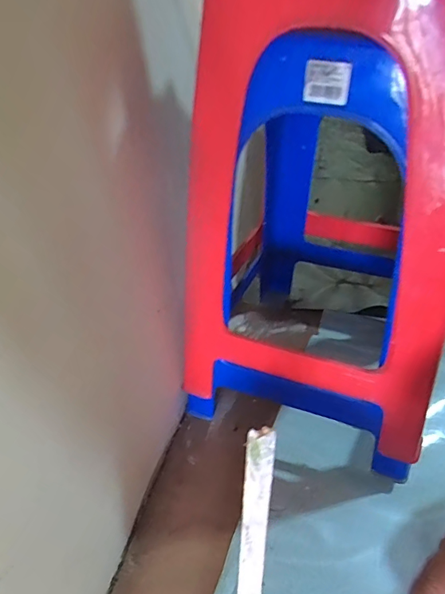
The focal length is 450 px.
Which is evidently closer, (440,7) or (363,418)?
(440,7)

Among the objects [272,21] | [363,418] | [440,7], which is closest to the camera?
[272,21]

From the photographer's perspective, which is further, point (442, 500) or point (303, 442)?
point (303, 442)

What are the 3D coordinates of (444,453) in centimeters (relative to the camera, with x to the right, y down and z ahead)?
(31.2, 22.3, 58.1)

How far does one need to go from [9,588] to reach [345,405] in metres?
0.392

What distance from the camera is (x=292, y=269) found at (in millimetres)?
869

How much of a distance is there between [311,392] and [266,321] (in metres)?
0.307

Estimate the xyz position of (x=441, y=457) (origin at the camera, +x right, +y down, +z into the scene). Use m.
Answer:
(0.308, 0.228, 0.579)

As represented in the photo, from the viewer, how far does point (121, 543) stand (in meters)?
0.490

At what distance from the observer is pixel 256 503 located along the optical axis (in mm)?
245

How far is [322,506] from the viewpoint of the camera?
1.778 feet

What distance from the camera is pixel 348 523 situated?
52.1 centimetres

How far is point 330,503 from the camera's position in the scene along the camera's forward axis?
54.5cm

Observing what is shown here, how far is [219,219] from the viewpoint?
1.627ft

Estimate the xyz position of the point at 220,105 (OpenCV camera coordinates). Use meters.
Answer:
(0.001, -0.150, 0.433)

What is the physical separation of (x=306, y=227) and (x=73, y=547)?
0.601m

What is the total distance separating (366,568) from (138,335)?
1.286 feet

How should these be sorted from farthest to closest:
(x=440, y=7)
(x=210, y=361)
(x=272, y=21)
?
(x=210, y=361) > (x=440, y=7) > (x=272, y=21)

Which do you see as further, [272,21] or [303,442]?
[303,442]

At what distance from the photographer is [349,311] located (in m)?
0.837

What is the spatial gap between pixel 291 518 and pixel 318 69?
1.551 ft

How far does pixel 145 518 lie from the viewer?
543 millimetres

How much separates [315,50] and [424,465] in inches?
19.41
